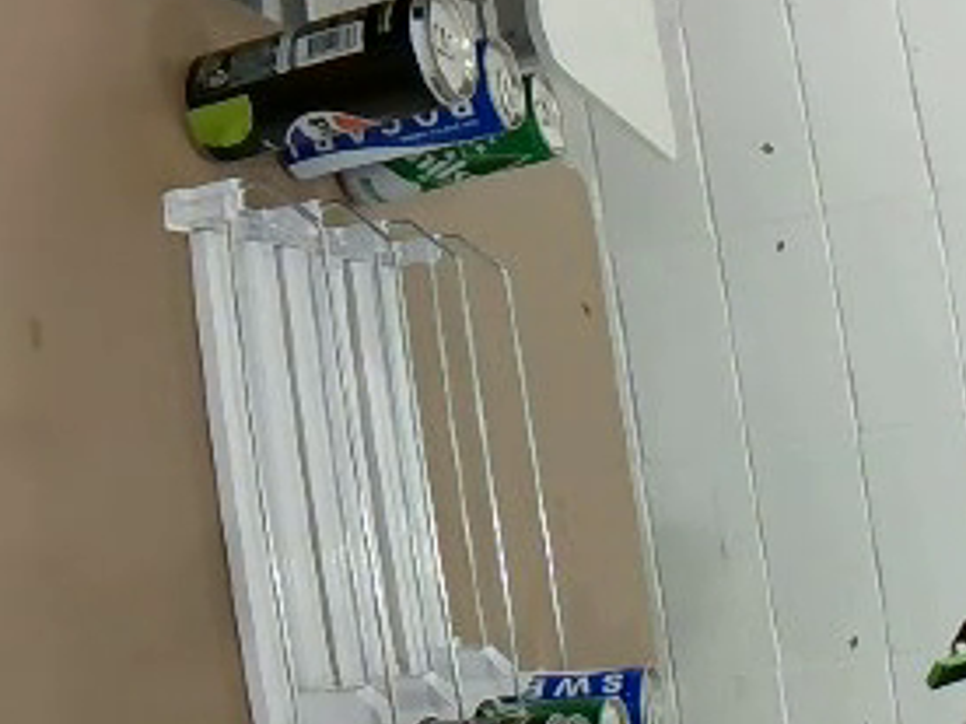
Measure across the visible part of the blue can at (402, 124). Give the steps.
Real size ≈ 13.2 cm
Endpoints: (293, 172), (518, 75)
Size in pixels = √((518 − 293)² + (172 − 75)²) = 245 px
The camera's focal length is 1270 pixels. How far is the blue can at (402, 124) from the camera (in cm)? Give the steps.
Distance = focal length × real size ÷ size in pixels = 1270 × 13.2 ÷ 245 = 68.4 cm
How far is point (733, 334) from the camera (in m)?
2.168
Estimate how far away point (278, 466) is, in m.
0.606
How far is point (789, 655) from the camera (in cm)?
213.1
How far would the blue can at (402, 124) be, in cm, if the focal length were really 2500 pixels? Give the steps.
Distance = focal length × real size ÷ size in pixels = 2500 × 13.2 ÷ 245 = 134.7 cm
